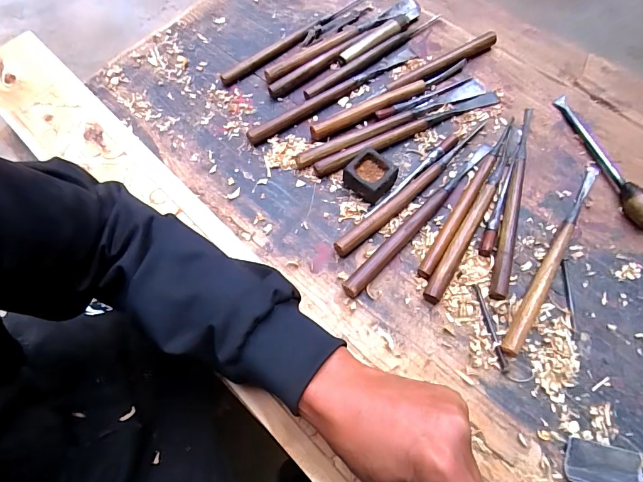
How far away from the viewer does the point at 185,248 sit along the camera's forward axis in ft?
1.067

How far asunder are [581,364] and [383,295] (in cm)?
19.6

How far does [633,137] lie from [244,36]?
1.751 feet

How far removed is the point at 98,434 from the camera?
15.53 inches

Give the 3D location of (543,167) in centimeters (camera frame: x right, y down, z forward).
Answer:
(26.0, -8.6, 46.6)

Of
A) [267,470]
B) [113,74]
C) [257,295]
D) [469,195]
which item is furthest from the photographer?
[267,470]

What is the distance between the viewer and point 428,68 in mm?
525

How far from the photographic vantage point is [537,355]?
0.382m

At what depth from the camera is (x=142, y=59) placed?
576 mm

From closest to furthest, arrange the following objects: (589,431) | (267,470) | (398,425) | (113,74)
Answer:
1. (398,425)
2. (589,431)
3. (113,74)
4. (267,470)

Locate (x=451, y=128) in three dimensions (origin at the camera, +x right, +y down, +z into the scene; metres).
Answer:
(0.162, -0.140, 0.496)

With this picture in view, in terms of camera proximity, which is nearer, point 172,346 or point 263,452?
point 172,346

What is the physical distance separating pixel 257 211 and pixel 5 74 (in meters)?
0.397

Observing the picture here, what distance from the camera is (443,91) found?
0.516 m

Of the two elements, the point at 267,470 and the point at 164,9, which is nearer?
the point at 267,470

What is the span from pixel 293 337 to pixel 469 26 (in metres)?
0.512

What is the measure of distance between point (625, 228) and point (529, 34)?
303mm

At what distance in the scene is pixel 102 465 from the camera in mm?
379

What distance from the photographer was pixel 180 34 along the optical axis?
0.600 metres

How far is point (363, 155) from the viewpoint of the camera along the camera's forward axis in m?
0.462

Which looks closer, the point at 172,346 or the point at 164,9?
the point at 172,346

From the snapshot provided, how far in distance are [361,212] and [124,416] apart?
0.327 meters

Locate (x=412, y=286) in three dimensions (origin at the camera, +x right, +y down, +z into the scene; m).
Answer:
(0.095, 0.047, 0.415)
